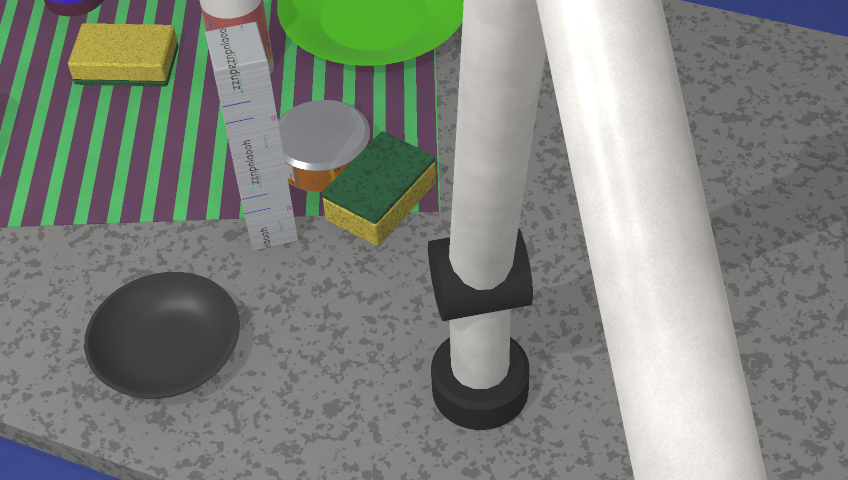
### Camera distance of the point at (253, 8)? (Unit: meters) No need to be exact.
1.16 m

### Which one is farther, camera-wise: the point at (323, 95) or the box at (253, 133)?
the point at (323, 95)

### What's the depth to the bowl at (162, 335)? (Unit: meters) No need to be exact.
1.04 m

### what depth is the sponge at (379, 187) at
(Unit: meters) No need to be exact.
1.09 m

### What's the camera's distance to the point at (289, 336)? (Unit: meters) No need to be exact.
1.04 m

### What's the depth of the point at (444, 170) in this frame? (Unit: meters) No need to be exact.
1.15 m

### What's the distance to the point at (442, 223) from the camera position? (Unit: meters) No need to be exact.
1.11 m

